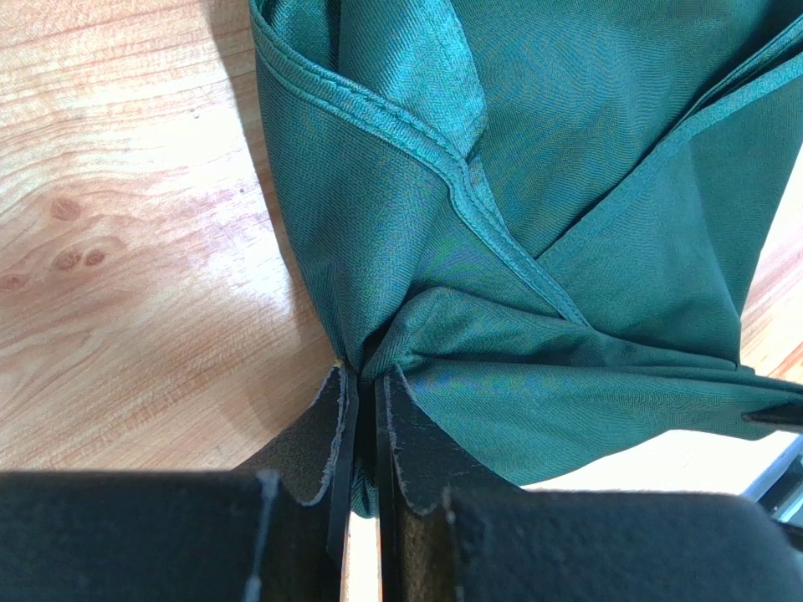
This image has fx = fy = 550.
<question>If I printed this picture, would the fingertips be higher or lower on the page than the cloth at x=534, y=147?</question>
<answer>lower</answer>
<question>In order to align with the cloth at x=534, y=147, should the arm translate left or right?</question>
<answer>right</answer>
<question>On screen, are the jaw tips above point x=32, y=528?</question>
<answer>yes</answer>
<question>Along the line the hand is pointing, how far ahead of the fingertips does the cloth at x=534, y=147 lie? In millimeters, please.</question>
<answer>63</answer>
